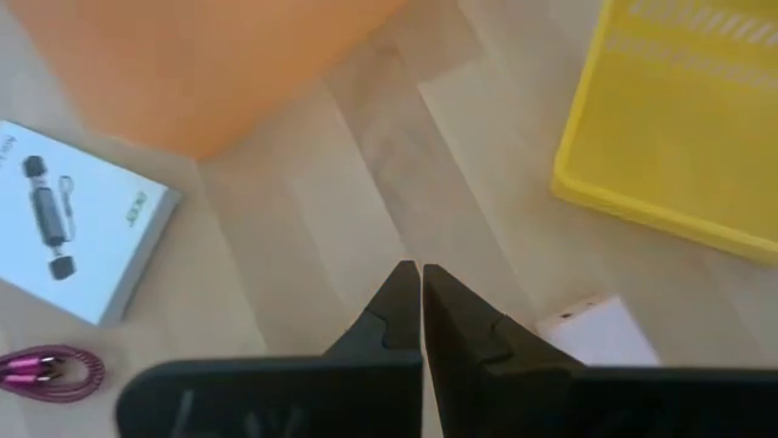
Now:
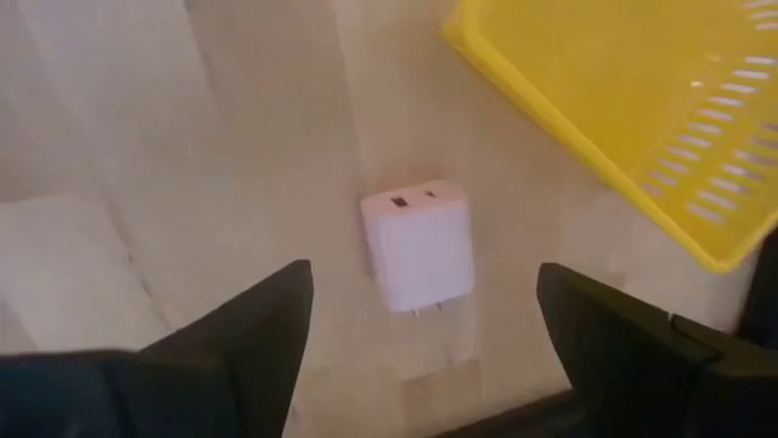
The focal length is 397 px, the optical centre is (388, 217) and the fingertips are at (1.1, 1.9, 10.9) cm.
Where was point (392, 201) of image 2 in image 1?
[560, 317]
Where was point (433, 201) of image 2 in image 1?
[592, 306]
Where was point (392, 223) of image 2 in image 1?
[565, 330]
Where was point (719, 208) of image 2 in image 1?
out of view
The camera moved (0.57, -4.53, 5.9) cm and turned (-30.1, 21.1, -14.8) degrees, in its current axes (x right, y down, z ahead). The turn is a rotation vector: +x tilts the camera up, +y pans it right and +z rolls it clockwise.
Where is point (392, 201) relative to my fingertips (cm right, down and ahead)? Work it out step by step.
In image 1: (560, 317)
Lens distortion: small
With the camera's turn undone = (560, 317) rotated by (30.1, -21.1, 14.8) degrees = (400, 123)
Disparity in y = 123 − 201 = -78 px
Pixels from centre = 123 − 217 = -94 px
Depth = (focal length × move down − pixels from centre × move ahead) ÷ disparity = (397 × (-4.53) − (-94) × 5.9) ÷ (-78) = (-1798.41 − (-554.6)) ÷ (-78) = -1243.81 ÷ (-78) = 15.9 cm
Right of the camera = (x − centre x) × depth ÷ focal length = (392 − 388) × 15.9 ÷ 397 = 0.2 cm
Down from the camera = (y − centre y) × depth ÷ focal length = (201 − 217) × 15.9 ÷ 397 = -0.6 cm
Offset = (right, down, depth) − fingertips = (0.2, -0.6, 15.9) − (1.1, 1.9, 10.9) = (-0.9, -2.5, 5.0) cm
Between the fingers? no
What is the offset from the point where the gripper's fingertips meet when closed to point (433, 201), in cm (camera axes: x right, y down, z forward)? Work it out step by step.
In image 1: (592, 306)
Lens distortion: small
With the camera's turn undone = (592, 306) rotated by (30.1, -21.1, 14.8) degrees = (429, 121)
Disparity in y = 121 − 201 = -80 px
Pixels from centre = 121 − 217 = -96 px
Depth = (focal length × move down − pixels from centre × move ahead) ÷ disparity = (397 × (-4.53) − (-96) × 5.9) ÷ (-80) = (-1798.41 − (-566.4)) ÷ (-80) = -1232.01 ÷ (-80) = 15.4 cm
Right of the camera = (x − centre x) × depth ÷ focal length = (433 − 388) × 15.4 ÷ 397 = 1.7 cm
Down from the camera = (y − centre y) × depth ÷ focal length = (201 − 217) × 15.4 ÷ 397 = -0.6 cm
Offset = (right, down, depth) − fingertips = (1.7, -0.6, 15.4) − (1.1, 1.9, 10.9) = (0.6, -2.5, 4.5) cm
Between the fingers? no
